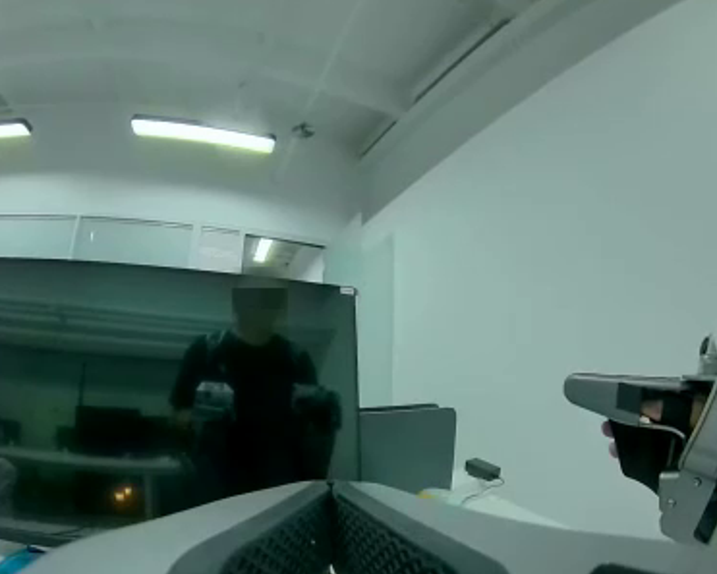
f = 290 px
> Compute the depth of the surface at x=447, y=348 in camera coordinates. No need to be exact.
2.0m.
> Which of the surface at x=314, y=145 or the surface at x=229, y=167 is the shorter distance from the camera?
The surface at x=229, y=167.
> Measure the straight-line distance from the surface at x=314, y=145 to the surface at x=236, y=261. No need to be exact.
2.1m.
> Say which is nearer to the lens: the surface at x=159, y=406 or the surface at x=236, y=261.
The surface at x=159, y=406.
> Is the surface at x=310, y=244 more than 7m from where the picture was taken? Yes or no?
No.
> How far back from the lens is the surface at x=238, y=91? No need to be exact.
2.8m.
